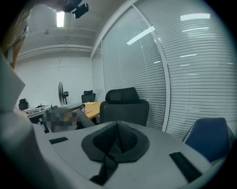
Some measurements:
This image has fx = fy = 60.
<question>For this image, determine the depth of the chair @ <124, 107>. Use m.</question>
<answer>0.550 meters.</answer>
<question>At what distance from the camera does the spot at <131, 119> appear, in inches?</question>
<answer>18.9 inches.</answer>
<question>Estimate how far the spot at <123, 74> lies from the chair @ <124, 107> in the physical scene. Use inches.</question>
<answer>17.4 inches.</answer>
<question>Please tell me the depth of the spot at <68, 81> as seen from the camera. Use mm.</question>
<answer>1688 millimeters.</answer>
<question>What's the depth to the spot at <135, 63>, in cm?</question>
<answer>56.9 centimeters.</answer>
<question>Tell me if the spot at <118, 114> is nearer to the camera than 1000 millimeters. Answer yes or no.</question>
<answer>Yes.</answer>
